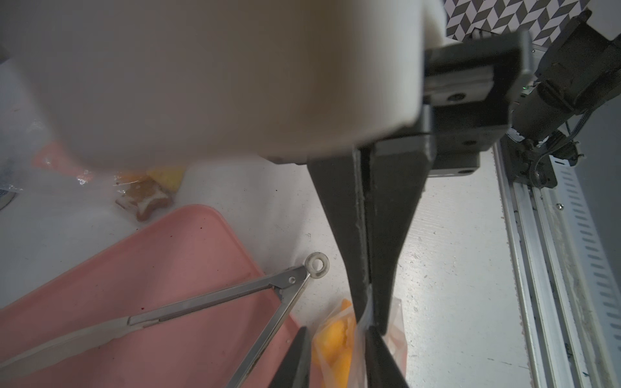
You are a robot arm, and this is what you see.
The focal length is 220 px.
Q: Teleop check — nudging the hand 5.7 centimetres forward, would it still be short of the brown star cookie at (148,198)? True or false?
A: true
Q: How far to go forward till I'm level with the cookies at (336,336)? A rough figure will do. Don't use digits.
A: five centimetres
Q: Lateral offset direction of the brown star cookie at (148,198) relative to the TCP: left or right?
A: left
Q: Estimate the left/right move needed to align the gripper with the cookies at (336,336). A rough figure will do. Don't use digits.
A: one centimetre right
